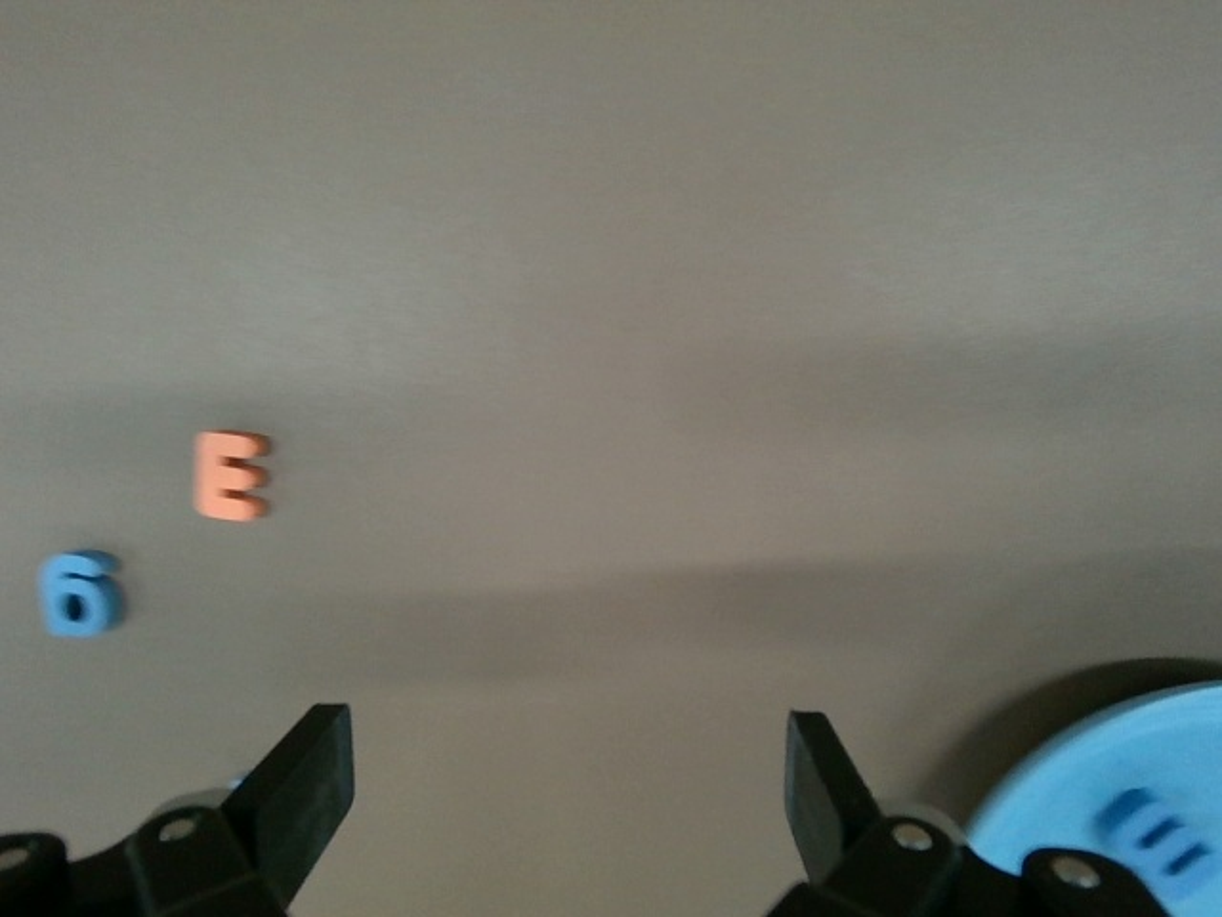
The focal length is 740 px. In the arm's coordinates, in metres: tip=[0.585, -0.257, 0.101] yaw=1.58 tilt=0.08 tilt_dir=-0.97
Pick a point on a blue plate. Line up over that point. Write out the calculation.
Blue plate: at (1165, 765)
Spot straight below the gripper: (607, 599)
Offset right in the picture ~ 0.197 m
Offset up in the picture ~ -0.060 m
Picture right, in the arm's axes = (cos(yaw), sin(yaw)) = (cos(1.58), sin(1.58)) = (-0.009, 1.000)
Picture up, in the arm's axes = (-sin(yaw), cos(yaw)) = (-1.000, -0.009)
Move = offset right * picture right + offset up * picture up = 0.197 * (-0.009, 1.000) + (-0.060) * (-1.000, -0.009) = (0.058, 0.198) m
Target = tip + move = (0.585, -0.257) + (0.058, 0.198) = (0.643, -0.059) m
Distance to move = sqrt(0.058**2 + 0.198**2) = 0.206 m
Lined up before moving (within 0.02 m)? 0.206 >= 0.02, so no
